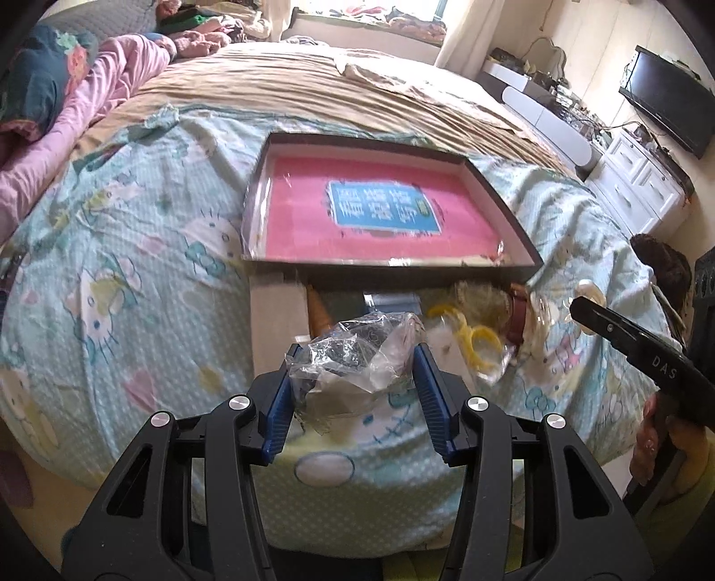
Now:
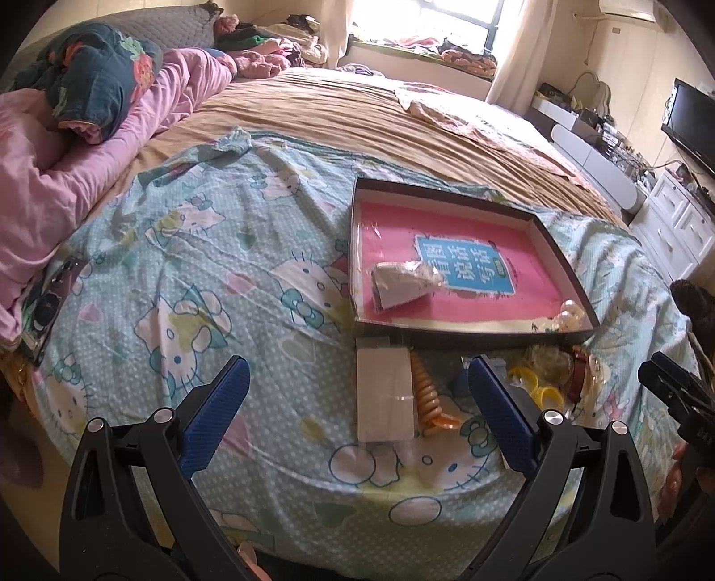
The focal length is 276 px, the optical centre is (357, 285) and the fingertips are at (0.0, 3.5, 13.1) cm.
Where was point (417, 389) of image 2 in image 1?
[314, 328]
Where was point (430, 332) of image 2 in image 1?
[327, 267]
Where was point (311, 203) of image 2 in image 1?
[225, 162]
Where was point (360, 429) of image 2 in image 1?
[255, 375]
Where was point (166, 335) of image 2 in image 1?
[86, 303]
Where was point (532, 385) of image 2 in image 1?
[458, 325]
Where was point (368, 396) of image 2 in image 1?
[260, 338]
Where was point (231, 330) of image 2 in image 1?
[141, 288]
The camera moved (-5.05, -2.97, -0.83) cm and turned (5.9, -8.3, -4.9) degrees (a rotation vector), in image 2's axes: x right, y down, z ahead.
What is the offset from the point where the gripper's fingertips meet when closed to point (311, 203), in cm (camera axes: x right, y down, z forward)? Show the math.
In image 1: (225, 162)
Lens distortion: too large to triangulate
Estimated depth ≈ 33.7 cm
Right of the camera ≈ -5.8 cm
Down from the camera ≈ -10.4 cm
From the fingertips = (right, down, depth) − fingertips = (-5.8, -10.4, 33.7) − (0.0, 3.5, 13.1) = (-5.8, -13.9, 20.6) cm
Between the fingers? no
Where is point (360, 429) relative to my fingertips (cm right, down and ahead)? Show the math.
In image 1: (255, 375)
Lens distortion: too large to triangulate
Estimated depth ≈ 17.4 cm
Right of the camera ≈ 0.3 cm
Down from the camera ≈ 10.0 cm
From the fingertips = (right, down, depth) − fingertips = (0.3, 10.0, 17.4) − (0.0, 3.5, 13.1) = (0.3, 6.5, 4.3) cm
Between the fingers? no
